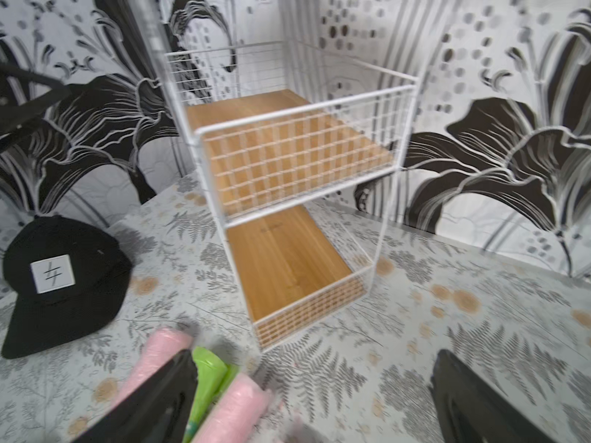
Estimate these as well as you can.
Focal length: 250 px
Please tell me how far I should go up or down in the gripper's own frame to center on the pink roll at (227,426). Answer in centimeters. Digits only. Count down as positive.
22.6
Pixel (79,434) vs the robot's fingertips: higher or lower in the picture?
lower
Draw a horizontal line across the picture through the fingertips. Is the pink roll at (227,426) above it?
no
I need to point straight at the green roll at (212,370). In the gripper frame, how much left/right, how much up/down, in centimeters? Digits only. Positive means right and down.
-13.3, 21.5
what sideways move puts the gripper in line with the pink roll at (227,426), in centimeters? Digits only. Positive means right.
-9.8
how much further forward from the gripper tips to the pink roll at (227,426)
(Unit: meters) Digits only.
0.088
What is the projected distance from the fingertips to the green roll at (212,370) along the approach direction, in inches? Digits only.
5.6
